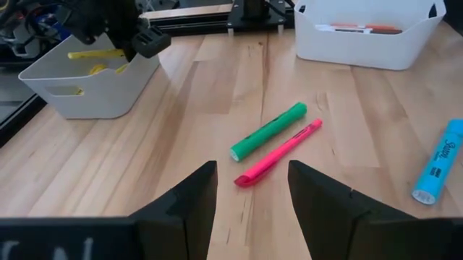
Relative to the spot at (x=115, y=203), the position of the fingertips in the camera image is higher.
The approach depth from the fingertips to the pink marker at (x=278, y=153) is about 14.7 cm.
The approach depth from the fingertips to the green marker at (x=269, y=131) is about 17.3 cm.
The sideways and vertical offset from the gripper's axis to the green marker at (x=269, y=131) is 3.3 cm right and 4.2 cm down.
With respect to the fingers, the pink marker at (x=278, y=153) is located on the right.
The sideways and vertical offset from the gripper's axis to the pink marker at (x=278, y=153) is 4.1 cm right and 5.9 cm down.
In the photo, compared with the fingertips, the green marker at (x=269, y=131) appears higher.
